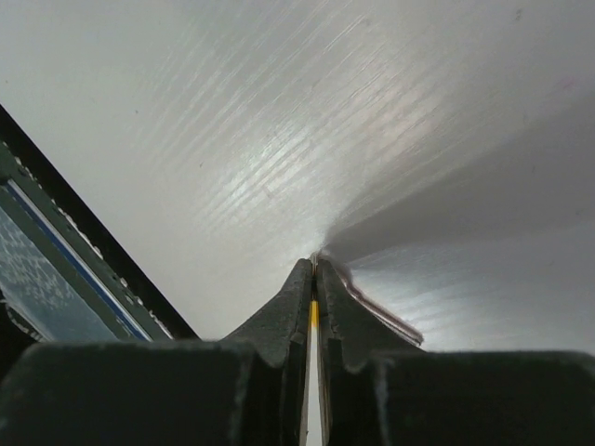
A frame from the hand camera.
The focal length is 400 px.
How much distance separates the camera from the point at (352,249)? 141 millimeters
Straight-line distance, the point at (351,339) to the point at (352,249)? 65 millimeters
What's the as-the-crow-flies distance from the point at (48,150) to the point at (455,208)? 248 millimeters
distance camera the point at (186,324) 301 millimeters
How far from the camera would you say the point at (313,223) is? 146 millimeters
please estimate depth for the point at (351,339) 78 millimeters
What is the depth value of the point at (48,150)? 253 millimeters
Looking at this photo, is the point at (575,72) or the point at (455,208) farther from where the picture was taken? the point at (455,208)
